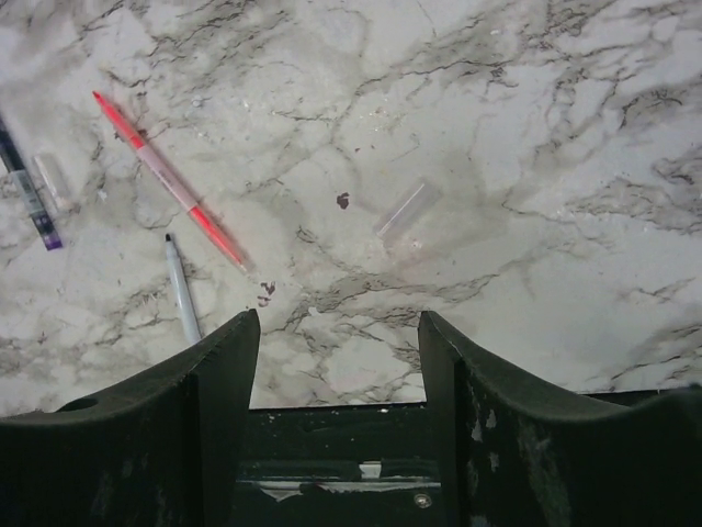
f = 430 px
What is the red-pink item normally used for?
It is normally used for writing, drawing or marking on paper.
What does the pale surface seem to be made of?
It looks like marble, or a material printed to look like marble.
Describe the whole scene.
A camera looks down on a white surface with grey marble-like veins, with two dark gripper fingers at the bottom. Several pens or markers lie on the left, including a red-pink one, a dark one with a purple end and a grey one. A small clear piece that looks like plastic lies near the middle, and a dark area runs along the bottom edge.
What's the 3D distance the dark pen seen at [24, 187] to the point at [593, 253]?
Around 14.6 inches
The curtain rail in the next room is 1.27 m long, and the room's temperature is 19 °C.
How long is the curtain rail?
1.27 m
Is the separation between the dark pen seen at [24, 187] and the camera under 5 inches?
No
